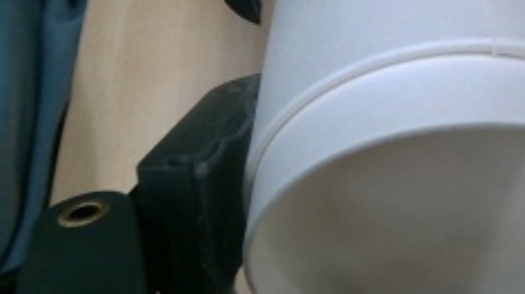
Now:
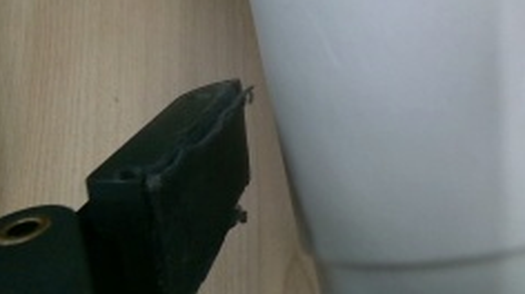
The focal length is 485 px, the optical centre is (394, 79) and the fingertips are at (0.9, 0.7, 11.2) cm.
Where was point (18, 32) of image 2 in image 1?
[111, 57]
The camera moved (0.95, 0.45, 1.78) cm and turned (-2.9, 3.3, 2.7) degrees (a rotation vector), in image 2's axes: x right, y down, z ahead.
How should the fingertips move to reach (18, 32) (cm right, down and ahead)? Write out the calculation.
Same point in image 1: (111, 57)
Lens distortion: small
Without the rotation = (111, 57) rotated by (2.9, -3.3, -2.7) degrees = (70, 46)
Parallax in x = 70 - 18 = 52 px
Pixels from centre = 70 - 394 = -324 px
Depth = (focal length * move right - pixels from centre * move ahead) / parallax = (485 * 0.95 - (-324) * 1.78) / 52 = (460.75 - (-576.72)) / 52 = 1037.47 / 52 = 20.0 cm
Right of the camera ~ -15.7 cm
Down from the camera ~ -2.0 cm
Offset = (right, down, depth) - fingertips = (-15.7, -2.0, 20.0) - (0.9, 0.7, 11.2) = (-16.6, -2.7, 8.8) cm
Between the fingers? no
